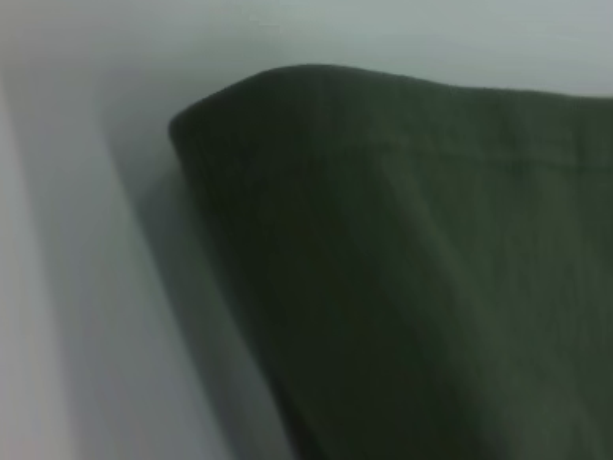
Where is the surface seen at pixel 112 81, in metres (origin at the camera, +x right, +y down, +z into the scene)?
(-0.040, -0.031, 0.197)

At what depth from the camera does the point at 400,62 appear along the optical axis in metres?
0.268

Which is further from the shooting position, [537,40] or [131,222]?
[537,40]

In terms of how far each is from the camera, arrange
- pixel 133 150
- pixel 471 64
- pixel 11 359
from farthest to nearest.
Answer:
pixel 471 64 → pixel 133 150 → pixel 11 359

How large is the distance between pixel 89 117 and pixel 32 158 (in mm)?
17

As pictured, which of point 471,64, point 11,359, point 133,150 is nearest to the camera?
point 11,359

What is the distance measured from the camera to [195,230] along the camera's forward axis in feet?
0.653

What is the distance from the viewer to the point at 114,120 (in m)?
0.194

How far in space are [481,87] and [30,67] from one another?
0.500ft

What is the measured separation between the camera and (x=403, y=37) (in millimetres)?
273

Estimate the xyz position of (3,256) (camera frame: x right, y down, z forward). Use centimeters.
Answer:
(-5.3, 0.5, 16.7)

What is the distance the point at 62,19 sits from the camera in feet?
0.632

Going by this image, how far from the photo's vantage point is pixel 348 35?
25.6cm

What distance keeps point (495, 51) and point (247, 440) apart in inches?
6.55

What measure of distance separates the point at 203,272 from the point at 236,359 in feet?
0.062

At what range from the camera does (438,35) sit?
28.5 cm

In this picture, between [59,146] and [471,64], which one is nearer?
[59,146]

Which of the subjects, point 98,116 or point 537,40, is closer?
point 98,116

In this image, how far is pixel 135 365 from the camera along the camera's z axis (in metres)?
0.179

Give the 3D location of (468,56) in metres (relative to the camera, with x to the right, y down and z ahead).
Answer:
(0.049, -0.053, 0.293)

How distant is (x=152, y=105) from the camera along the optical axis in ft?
0.663

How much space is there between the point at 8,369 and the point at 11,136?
0.043 metres
